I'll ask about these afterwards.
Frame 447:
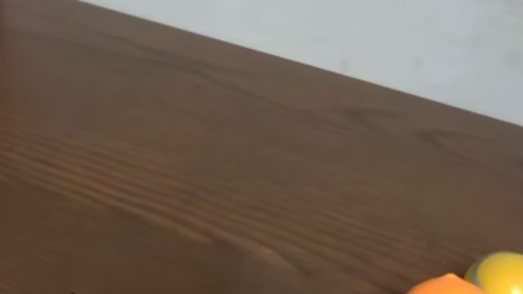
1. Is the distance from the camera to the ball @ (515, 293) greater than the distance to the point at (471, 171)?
No
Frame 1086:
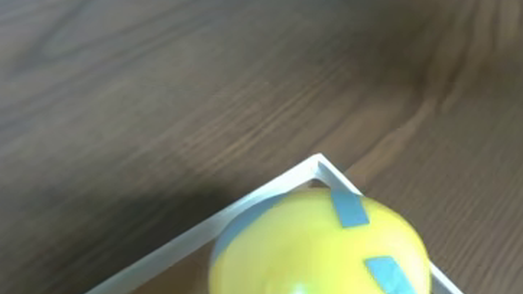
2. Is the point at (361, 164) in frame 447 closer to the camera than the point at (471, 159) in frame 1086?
No
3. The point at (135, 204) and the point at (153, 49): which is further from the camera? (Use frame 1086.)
The point at (153, 49)
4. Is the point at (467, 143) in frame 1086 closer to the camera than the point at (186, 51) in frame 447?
Yes
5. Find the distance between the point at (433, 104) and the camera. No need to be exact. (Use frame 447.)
58 cm
